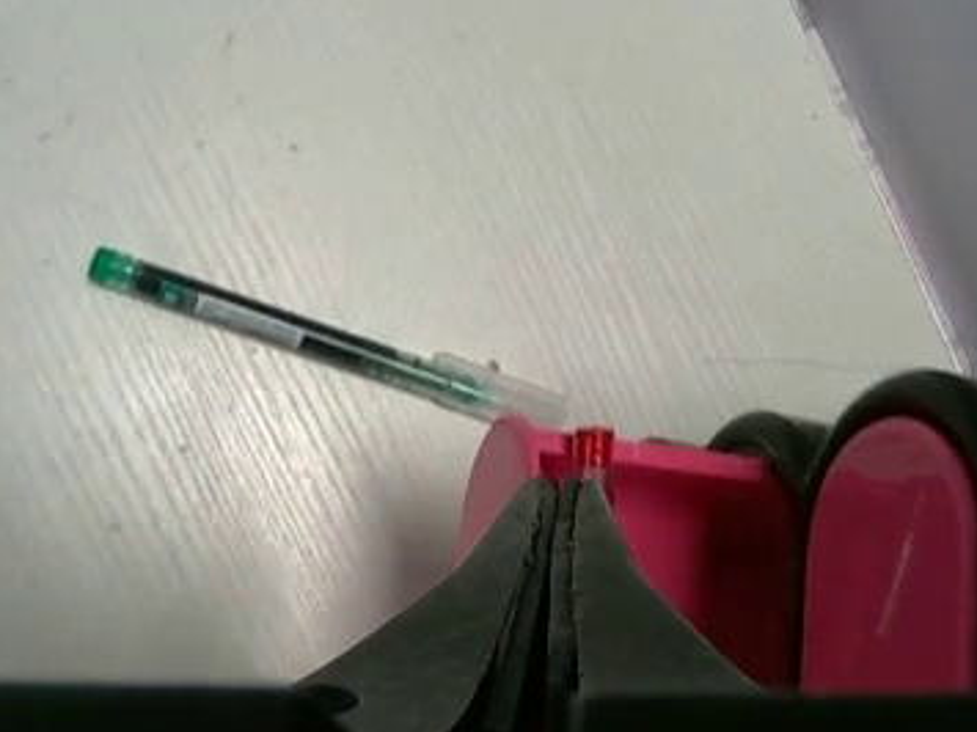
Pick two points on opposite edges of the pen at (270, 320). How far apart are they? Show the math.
Physical span ≈ 14.1 cm
Edge pixels: (91, 261), (559, 417)
Apparent span = sqrt((559 - 91)^2 + (417 - 261)^2) = 493 px
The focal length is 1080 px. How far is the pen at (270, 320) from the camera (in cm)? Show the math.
Distance from the camera = focal length * physical span / apparent span = 1080 * 14.1 / 493 = 30.9 cm
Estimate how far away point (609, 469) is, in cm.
23.2
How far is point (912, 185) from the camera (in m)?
0.41
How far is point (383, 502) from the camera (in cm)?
31.7
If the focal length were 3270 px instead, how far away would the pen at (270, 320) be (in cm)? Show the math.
Distance from the camera = focal length * physical span / apparent span = 3270 * 14.1 / 493 = 93.5 cm
